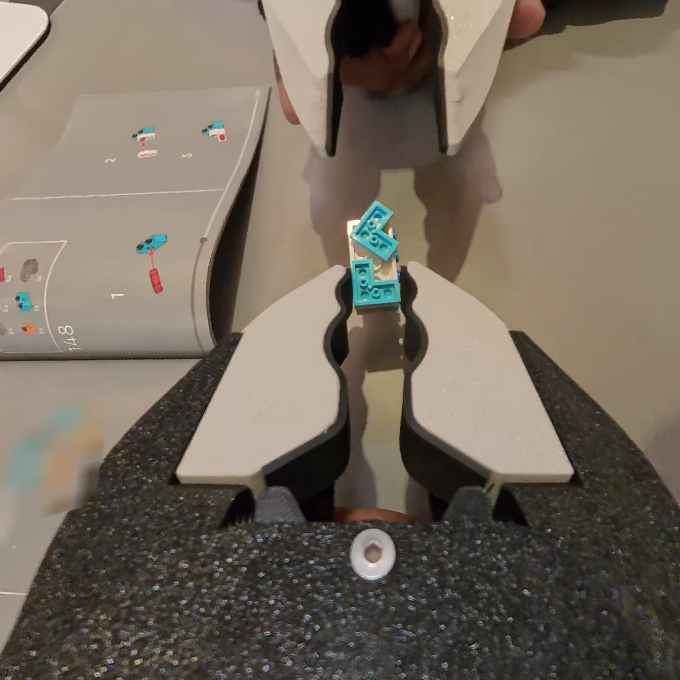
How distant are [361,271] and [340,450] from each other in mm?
70

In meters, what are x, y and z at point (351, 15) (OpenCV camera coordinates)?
(0.005, -0.125, 0.131)

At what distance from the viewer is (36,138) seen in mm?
247

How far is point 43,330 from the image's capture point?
0.178 metres

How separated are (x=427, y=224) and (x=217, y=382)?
0.142 metres

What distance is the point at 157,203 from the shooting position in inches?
7.52

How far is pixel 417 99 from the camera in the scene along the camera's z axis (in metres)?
0.209

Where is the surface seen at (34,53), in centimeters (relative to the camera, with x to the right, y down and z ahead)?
(-21.8, -20.9, 27.3)

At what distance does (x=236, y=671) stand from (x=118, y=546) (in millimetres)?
26

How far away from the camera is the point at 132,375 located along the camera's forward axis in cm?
17.3

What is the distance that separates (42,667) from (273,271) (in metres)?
0.159

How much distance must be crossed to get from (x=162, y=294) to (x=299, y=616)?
14.5cm

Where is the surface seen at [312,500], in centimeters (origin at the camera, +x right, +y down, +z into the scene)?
(-0.9, 6.1, 16.0)

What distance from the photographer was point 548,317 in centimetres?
16.4

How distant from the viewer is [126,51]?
26.0 centimetres

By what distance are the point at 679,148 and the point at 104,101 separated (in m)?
0.346

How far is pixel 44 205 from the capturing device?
7.98 inches

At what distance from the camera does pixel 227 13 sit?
0.257m
